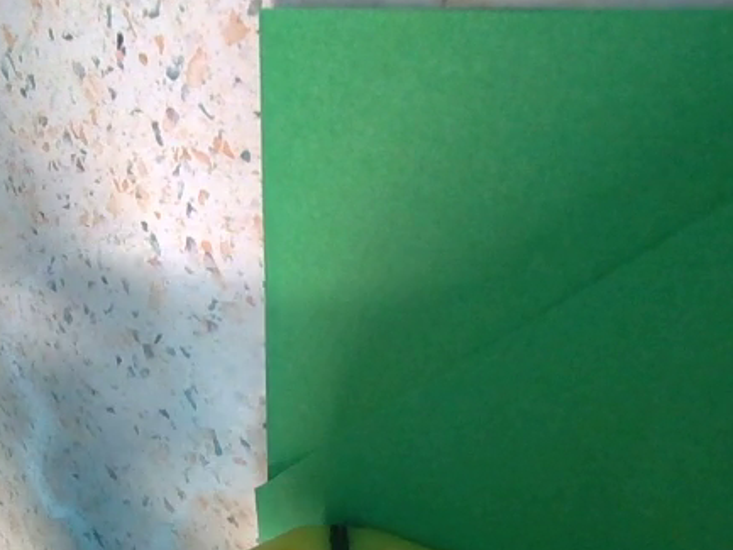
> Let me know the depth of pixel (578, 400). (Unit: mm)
61 millimeters.
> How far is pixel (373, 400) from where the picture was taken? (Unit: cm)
7.9 centimeters.
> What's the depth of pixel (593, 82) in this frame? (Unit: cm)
5.5 centimeters.
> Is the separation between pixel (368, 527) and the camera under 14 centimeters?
Yes.
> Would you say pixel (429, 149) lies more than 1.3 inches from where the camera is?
Yes.
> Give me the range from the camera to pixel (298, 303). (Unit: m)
0.083 meters.
